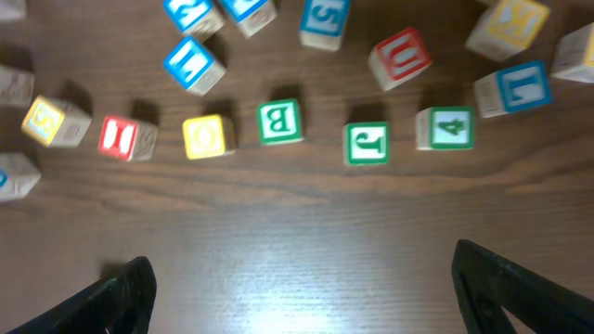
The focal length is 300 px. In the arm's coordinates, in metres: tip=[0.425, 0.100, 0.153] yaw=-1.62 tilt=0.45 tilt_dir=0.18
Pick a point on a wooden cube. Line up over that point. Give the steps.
Wooden cube: pixel (57, 123)
Spot straight below the gripper: (315, 208)
Offset right in the picture ≈ -0.210 m
Offset up in the picture ≈ 0.070 m
Picture right, in the arm's axes = (cos(yaw), sin(yaw)) = (cos(-1.62), sin(-1.62)) = (-0.049, -0.999)
Picture up, in the arm's axes = (-sin(yaw), cos(yaw)) = (0.999, -0.049)
Move = offset right × picture right + offset up × picture up = -0.210 × (-0.049, -0.999) + 0.070 × (0.999, -0.049) = (0.080, 0.206) m
Goal = tip + move = (0.425, 0.100) + (0.080, 0.206) = (0.505, 0.306) m
Length of the move = √(0.080² + 0.206²) = 0.221 m
Lined up before moving (within 0.02 m)? 0.221 ≥ 0.02, so no
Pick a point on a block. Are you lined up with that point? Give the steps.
Block: pixel (399, 58)
Spot straight below the gripper: (315, 208)
Offset right in the picture ≈ 0.061 m
Offset up in the picture ≈ 0.111 m
Picture right, in the arm's axes = (cos(yaw), sin(yaw)) = (cos(-1.62), sin(-1.62)) = (-0.049, -0.999)
Picture up, in the arm's axes = (-sin(yaw), cos(yaw)) = (0.999, -0.049)
Move = offset right × picture right + offset up × picture up = 0.061 × (-0.049, -0.999) + 0.111 × (0.999, -0.049) = (0.108, -0.066) m
Goal = tip + move = (0.425, 0.100) + (0.108, -0.066) = (0.533, 0.034) m
Length of the move = √(0.108² + (-0.066)²) = 0.127 m
Lined up (within 0.02 m)? 0.127 ≥ 0.02, so no
